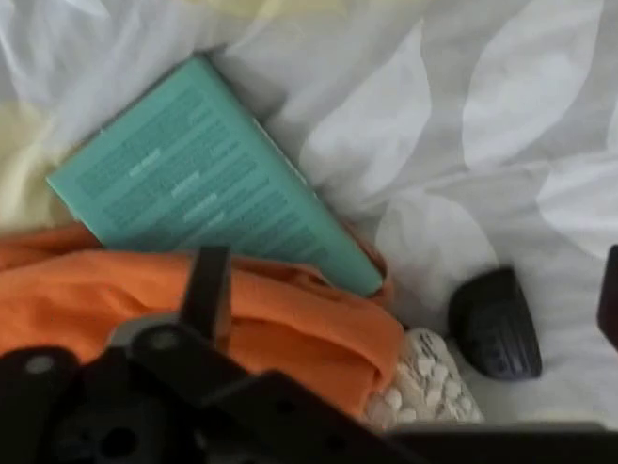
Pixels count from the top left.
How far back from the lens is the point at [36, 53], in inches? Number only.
20.7
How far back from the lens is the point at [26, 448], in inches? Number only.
3.5
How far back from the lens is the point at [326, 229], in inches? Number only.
21.7
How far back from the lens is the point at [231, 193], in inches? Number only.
21.4
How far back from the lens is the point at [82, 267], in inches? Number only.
21.6
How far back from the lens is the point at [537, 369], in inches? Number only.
23.8
